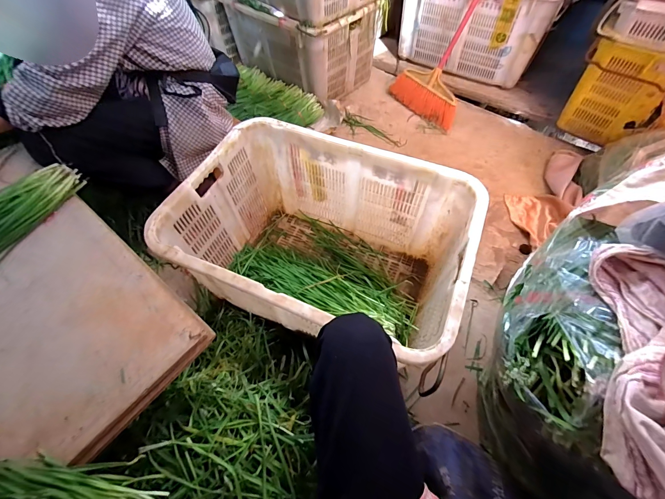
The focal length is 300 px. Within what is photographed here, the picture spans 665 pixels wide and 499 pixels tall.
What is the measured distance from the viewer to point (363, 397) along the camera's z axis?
1.286ft

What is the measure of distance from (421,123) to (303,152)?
0.725 metres

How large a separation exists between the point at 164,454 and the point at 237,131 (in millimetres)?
717

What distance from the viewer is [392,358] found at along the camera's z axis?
41.5 cm

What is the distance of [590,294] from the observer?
44.6 cm

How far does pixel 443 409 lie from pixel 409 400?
0.087m

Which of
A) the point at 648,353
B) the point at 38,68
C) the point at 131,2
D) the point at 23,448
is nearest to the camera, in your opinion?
the point at 648,353

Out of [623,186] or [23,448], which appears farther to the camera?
[623,186]

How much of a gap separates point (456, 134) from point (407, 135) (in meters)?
0.207

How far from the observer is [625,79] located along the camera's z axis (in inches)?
38.90

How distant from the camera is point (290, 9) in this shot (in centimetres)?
114.5

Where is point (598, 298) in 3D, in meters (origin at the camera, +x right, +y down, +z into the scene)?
(0.382, 0.070, 0.436)

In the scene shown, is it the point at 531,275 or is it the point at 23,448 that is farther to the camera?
the point at 531,275

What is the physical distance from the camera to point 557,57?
165.4cm

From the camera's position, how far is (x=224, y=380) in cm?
58.9

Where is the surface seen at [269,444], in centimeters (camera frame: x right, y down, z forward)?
(-10.0, 30.9, 48.3)

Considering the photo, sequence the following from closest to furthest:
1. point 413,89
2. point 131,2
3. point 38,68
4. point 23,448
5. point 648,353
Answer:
point 648,353 < point 23,448 < point 38,68 < point 131,2 < point 413,89

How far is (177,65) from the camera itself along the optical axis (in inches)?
31.00

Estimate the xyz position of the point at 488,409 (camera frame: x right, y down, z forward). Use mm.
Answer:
(349, 359, 681)

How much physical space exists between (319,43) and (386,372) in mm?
1196

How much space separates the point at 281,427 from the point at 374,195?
0.622m

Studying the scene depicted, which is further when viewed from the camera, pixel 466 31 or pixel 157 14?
pixel 466 31

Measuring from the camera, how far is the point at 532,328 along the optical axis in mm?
477
